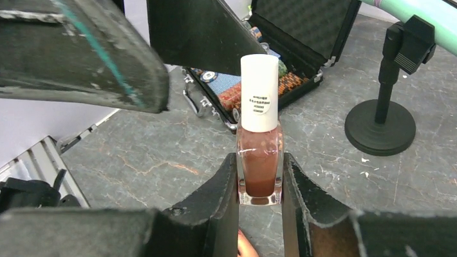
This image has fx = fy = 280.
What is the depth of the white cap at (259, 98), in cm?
11.5
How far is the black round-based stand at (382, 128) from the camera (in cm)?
42.2
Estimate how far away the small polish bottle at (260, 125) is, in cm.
11.9
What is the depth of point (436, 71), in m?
0.515
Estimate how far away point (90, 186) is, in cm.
51.4
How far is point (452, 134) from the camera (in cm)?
42.9
